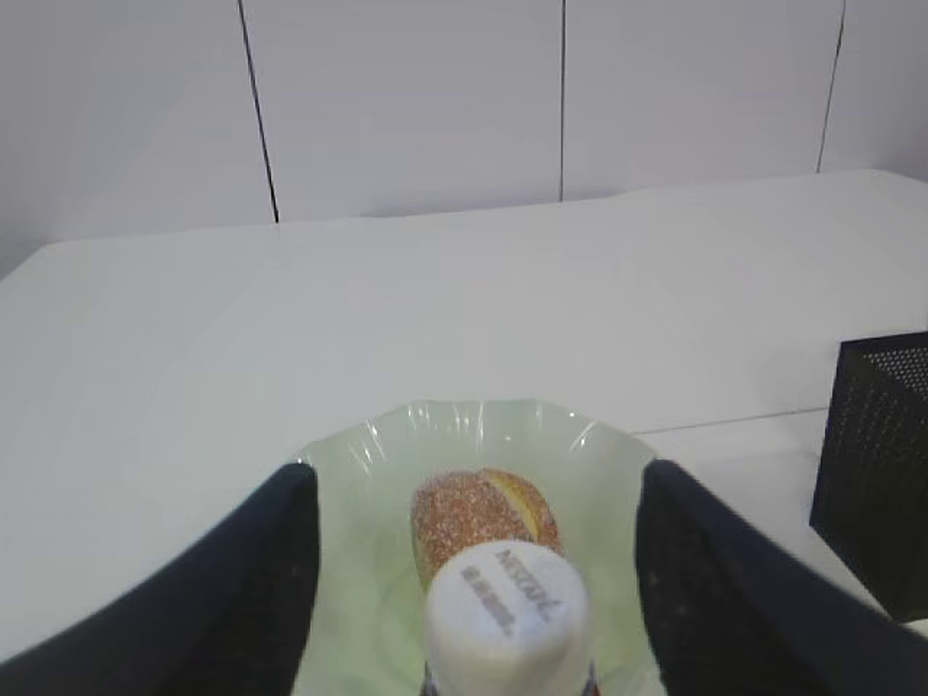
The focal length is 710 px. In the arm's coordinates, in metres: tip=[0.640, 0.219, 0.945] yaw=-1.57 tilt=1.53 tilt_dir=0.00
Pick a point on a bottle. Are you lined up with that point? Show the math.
Bottle: pixel (508, 605)
Where the gripper would land, going straight down: (477, 625)
Gap right in the image ≈ 0.006 m
Gap up in the image ≈ 0.005 m
Image right, in the arm's axes = (cos(yaw), sin(yaw)) = (cos(-1.57), sin(-1.57)) = (0.001, -1.000)
Image up, in the arm's axes = (-sin(yaw), cos(yaw)) = (1.000, 0.001)
Move = gap right × image right + gap up × image up = 0.006 × (0.001, -1.000) + 0.005 × (1.000, 0.001) = (0.005, -0.006) m
New position = tip + move = (0.640, 0.219) + (0.005, -0.006) = (0.645, 0.213) m
Distance to move = √(0.005² + (-0.006)²) = 0.008 m
Lined up (within 0.02 m)? 0.008 < 0.02, so yes
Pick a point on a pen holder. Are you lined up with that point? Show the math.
Pen holder: pixel (872, 489)
Where the gripper would land, going straight down: (477, 625)
Gap right in the image ≈ 0.184 m
Gap up in the image ≈ 0.180 m
Image right, in the arm's axes = (cos(yaw), sin(yaw)) = (cos(-1.57), sin(-1.57)) = (0.001, -1.000)
Image up, in the arm's axes = (-sin(yaw), cos(yaw)) = (1.000, 0.001)
Move = gap right × image right + gap up × image up = 0.184 × (0.001, -1.000) + 0.180 × (1.000, 0.001) = (0.180, -0.184) m
New position = tip + move = (0.640, 0.219) + (0.180, -0.184) = (0.820, 0.035) m
Distance to move = √(0.180² + (-0.184)²) = 0.257 m
Lined up (within 0.02 m)? 0.257 ≥ 0.02, so no
